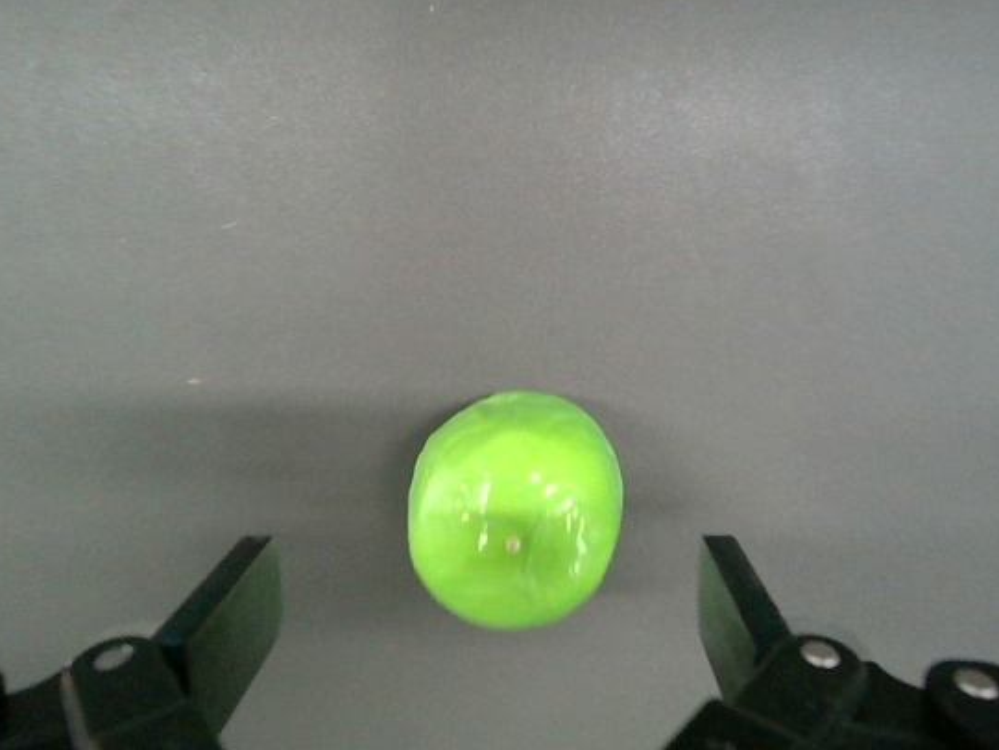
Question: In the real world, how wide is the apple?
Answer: 6.9 centimetres

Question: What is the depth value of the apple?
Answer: 21.1 centimetres

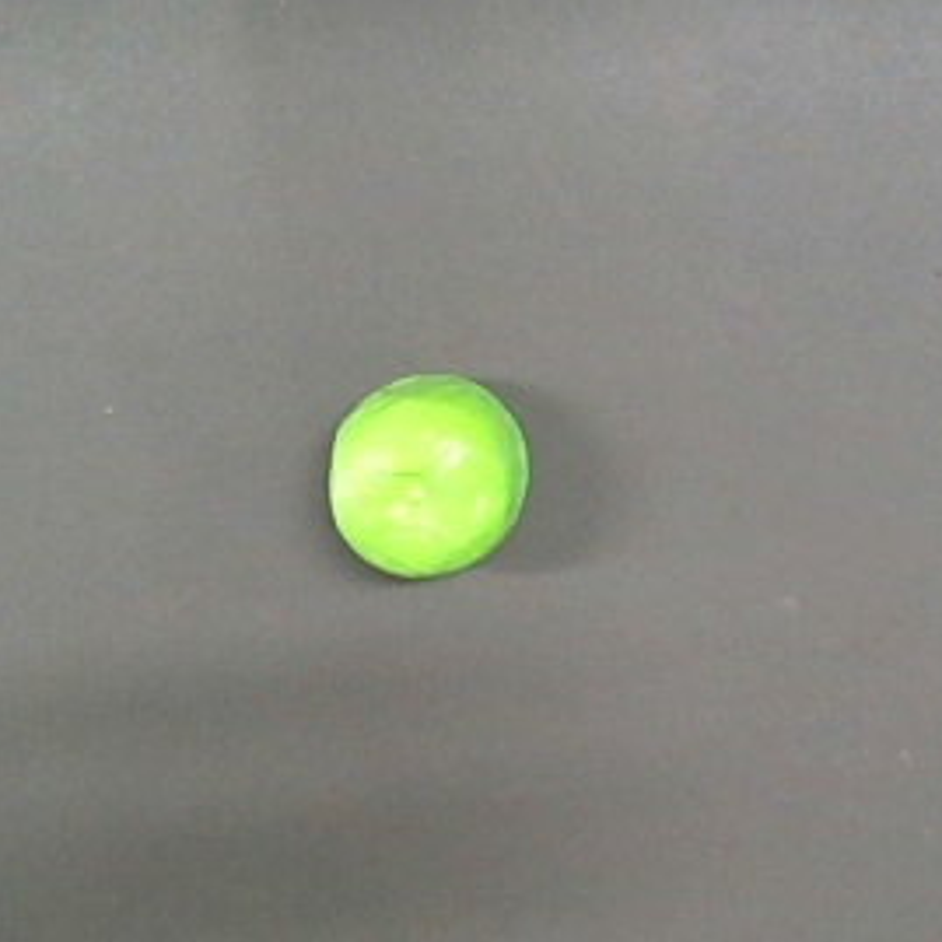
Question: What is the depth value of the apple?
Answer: 48.9 centimetres

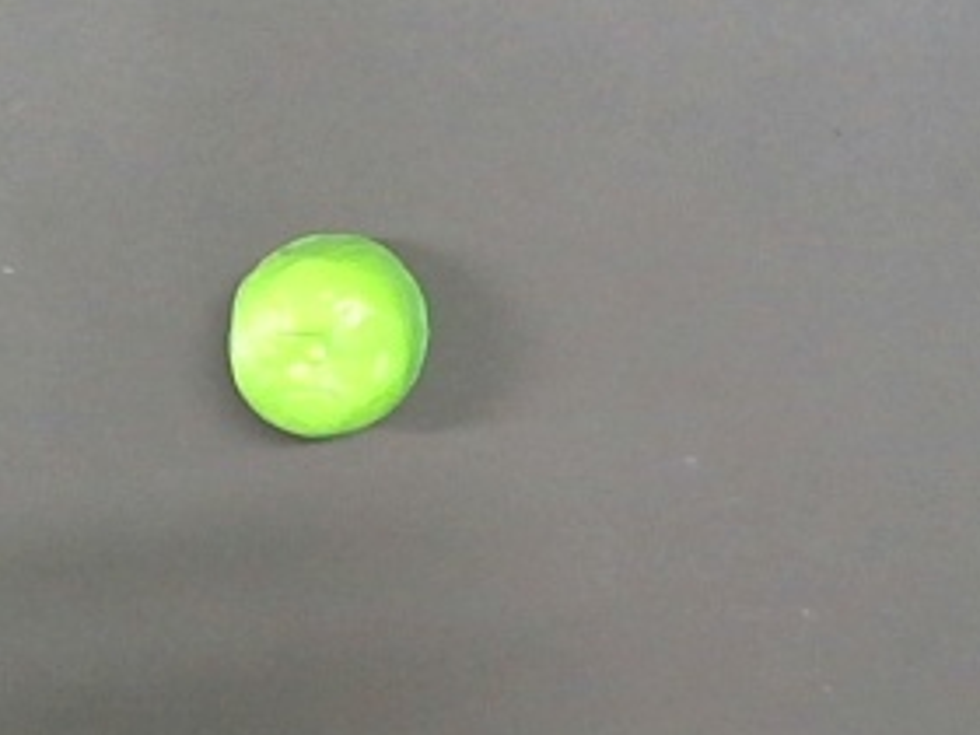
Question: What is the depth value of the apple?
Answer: 48.9 centimetres

